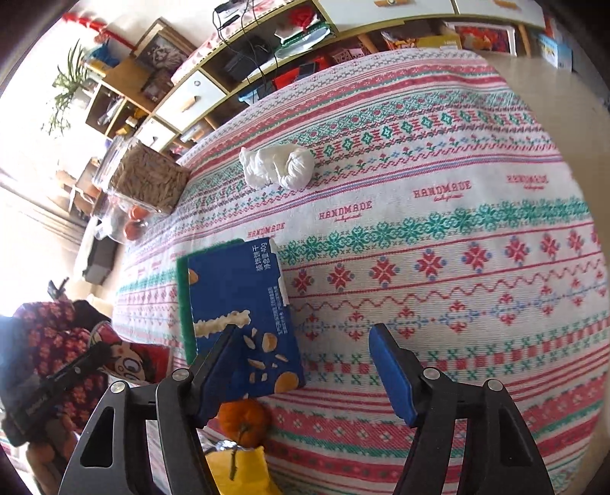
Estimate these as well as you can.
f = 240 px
**Judging by depth only, is point (388, 138) nearer to the viewer than point (390, 275)? (yes/no)**
No.

**How far is point (163, 284) from me, looking through this camera, in cm? Round it. Digits only.**
26

**Could you work out the distance between point (163, 284) and point (294, 341), in cm? Round it. Digits only.**
22

**What's the z-distance of point (317, 231) from the camera, in cm? Round it. Digits only.**
16

